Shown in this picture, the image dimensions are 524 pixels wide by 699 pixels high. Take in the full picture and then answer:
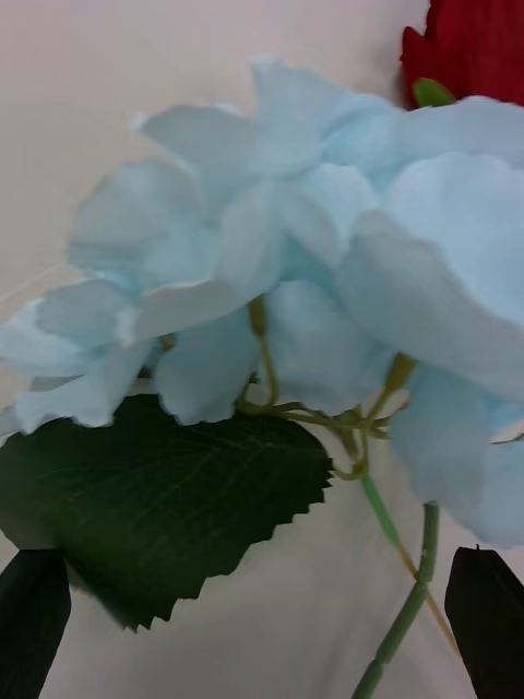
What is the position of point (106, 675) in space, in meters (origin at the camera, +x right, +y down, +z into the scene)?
(-0.050, 0.106, 0.137)

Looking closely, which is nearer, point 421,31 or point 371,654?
point 371,654

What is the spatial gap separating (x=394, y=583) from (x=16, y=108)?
23.3 cm

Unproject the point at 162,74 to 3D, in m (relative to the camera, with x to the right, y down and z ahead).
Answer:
(-0.039, -0.111, 0.171)

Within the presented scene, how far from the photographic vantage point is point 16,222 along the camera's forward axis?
0.14 meters

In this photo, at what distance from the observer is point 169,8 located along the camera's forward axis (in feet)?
0.57

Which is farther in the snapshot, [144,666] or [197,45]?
[197,45]

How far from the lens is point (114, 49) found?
0.17 meters

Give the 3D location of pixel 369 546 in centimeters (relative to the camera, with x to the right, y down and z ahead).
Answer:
(4.5, 8.1, 17.5)

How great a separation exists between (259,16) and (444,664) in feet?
0.97

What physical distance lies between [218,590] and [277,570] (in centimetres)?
2.3

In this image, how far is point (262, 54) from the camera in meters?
0.19

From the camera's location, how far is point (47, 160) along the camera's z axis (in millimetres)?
151

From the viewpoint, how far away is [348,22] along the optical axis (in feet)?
0.68

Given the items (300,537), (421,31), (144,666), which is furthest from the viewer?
(421,31)

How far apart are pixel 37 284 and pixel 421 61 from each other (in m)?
0.17

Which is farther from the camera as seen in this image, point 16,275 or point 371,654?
point 371,654

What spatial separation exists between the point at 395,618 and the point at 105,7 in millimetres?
272

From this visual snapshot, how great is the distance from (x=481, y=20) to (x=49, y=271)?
7.27 inches

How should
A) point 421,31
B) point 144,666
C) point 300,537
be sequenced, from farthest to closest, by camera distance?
point 421,31
point 300,537
point 144,666

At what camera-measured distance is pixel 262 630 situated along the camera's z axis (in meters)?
0.16

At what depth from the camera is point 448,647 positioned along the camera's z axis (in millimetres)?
182

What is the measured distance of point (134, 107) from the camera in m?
0.17
